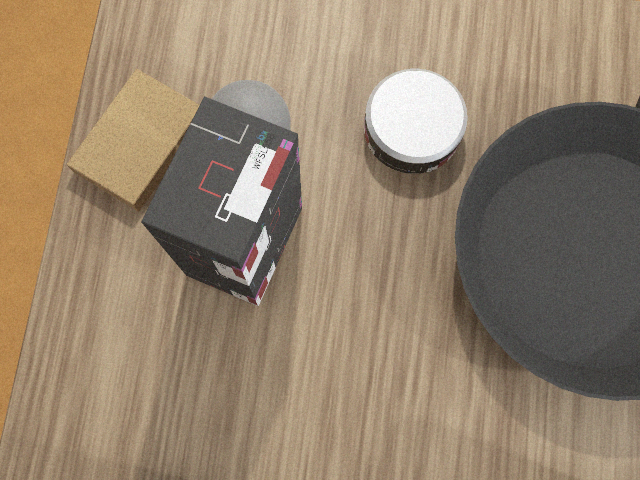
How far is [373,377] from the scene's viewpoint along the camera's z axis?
23.75 inches

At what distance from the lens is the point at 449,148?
2.020 ft

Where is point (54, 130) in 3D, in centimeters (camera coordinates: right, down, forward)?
(-57.3, -23.6, 162.0)

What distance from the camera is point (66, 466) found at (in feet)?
1.919

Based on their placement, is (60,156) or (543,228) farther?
(60,156)

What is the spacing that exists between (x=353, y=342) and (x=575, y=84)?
30.4 cm

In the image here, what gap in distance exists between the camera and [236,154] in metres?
0.470

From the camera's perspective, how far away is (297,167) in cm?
52.6

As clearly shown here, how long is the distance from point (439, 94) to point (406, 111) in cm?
3.2

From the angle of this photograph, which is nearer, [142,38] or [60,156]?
[142,38]

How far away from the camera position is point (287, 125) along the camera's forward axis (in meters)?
0.607

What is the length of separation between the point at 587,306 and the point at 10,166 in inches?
52.62

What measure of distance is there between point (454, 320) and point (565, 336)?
9.0cm

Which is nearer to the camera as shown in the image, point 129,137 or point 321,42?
point 129,137

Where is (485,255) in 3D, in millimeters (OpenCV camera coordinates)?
(138, 13, 624)

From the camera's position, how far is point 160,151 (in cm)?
62.6

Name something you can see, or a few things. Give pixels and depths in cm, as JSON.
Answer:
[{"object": "can", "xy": [414, 121], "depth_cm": 62.0}]

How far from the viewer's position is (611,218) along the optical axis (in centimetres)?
63.3
